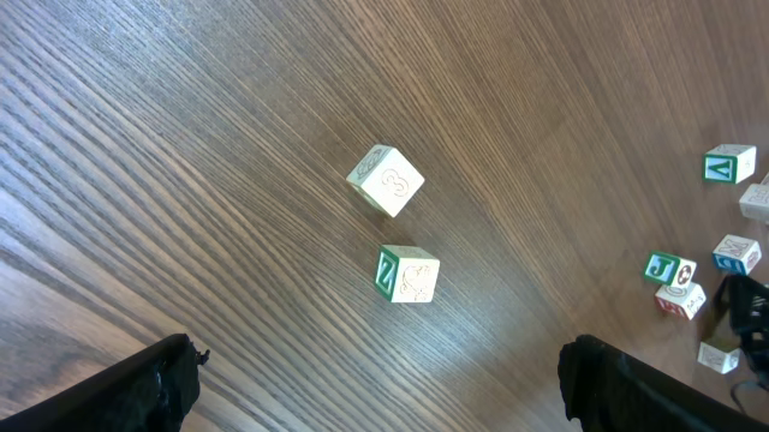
> To shift the view from the soccer-ball cube seen at (738, 251) toward the cat cube seen at (386, 179), should the camera pan right or left?
left
> To push the soccer-ball cube seen at (738, 251) off the farther of the photo's left and right edges, which side of it do I poke, left or right?
right
